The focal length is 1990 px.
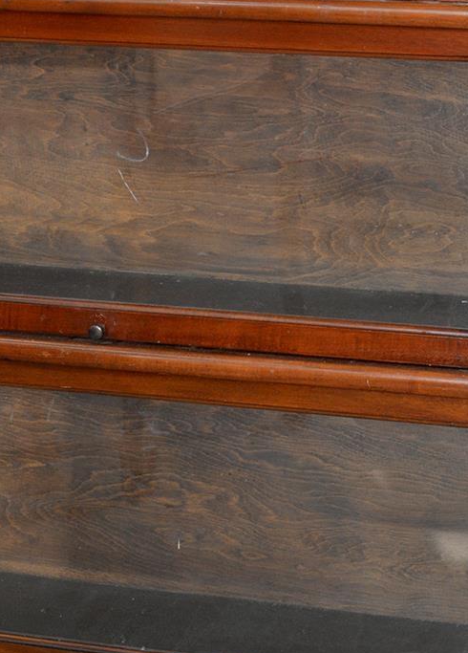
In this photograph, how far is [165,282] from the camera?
2457mm

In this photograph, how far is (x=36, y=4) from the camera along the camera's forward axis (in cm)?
231

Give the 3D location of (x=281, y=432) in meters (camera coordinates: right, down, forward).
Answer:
(0.06, 0.13, 2.47)

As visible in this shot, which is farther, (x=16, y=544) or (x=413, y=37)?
(x=16, y=544)

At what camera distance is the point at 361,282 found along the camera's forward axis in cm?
240

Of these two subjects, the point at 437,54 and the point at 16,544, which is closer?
the point at 437,54

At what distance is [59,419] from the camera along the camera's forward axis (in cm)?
254

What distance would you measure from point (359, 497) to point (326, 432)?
11 centimetres

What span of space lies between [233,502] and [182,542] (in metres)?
0.09

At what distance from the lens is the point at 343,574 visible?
2.54m

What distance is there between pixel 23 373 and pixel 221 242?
293 mm

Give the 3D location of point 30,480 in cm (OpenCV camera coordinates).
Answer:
(-27, 20, 259)

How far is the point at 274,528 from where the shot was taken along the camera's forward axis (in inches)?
100

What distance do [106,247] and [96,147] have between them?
13 centimetres

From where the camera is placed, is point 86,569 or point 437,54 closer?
point 437,54

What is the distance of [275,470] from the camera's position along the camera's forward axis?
2498 mm

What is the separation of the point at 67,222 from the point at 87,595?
0.49 metres

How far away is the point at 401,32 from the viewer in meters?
2.21

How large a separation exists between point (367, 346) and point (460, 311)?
12cm

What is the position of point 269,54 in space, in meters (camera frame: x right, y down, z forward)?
(0.04, -0.32, 2.33)

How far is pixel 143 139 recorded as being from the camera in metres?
2.43
